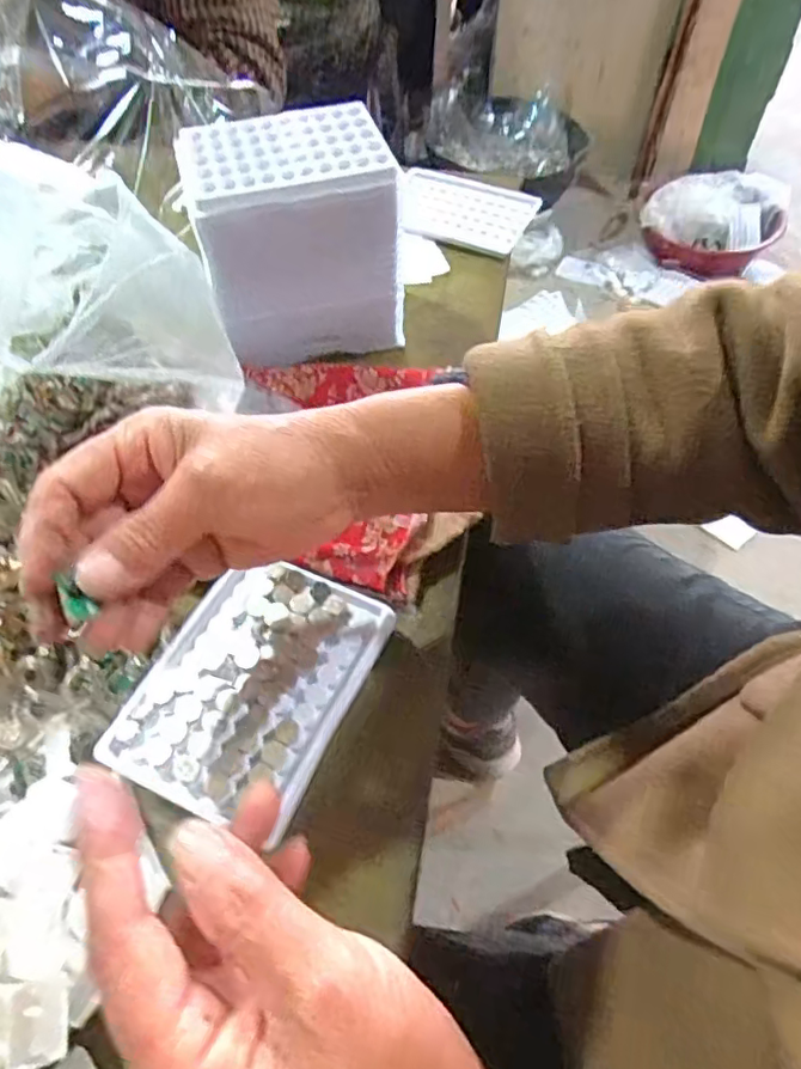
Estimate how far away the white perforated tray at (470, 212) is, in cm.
59.8
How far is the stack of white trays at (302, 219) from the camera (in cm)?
45.8
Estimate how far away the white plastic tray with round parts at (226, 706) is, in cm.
33.3
